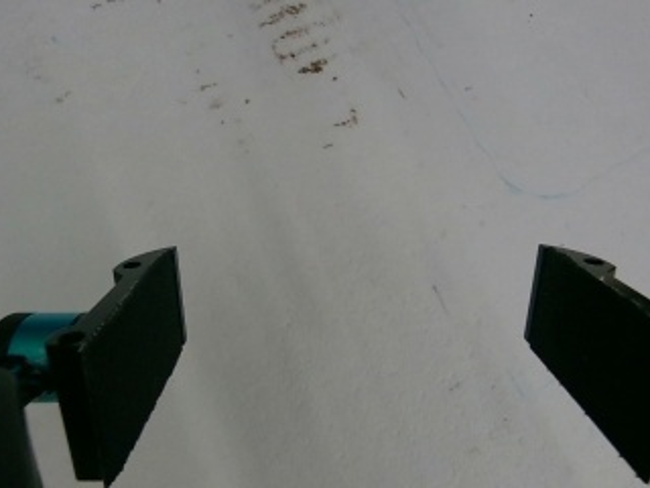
<question>Find the difference in distance from the camera, pixel (352, 137) versus pixel (157, 230). Use a full sentence.</question>
<answer>Relative to the camera, pixel (352, 137) is deeper than pixel (157, 230) by 31 millimetres.</answer>
<question>how far pixel (543, 448) from pixel (258, 320)
Use a full sentence.</question>
<answer>distance from pixel (543, 448) to pixel (258, 320) is roughly 139 millimetres</answer>
<question>Would you say pixel (462, 98) is behind pixel (543, 448), depth-wise, from the camera's view? (yes/no)</question>
<answer>yes</answer>
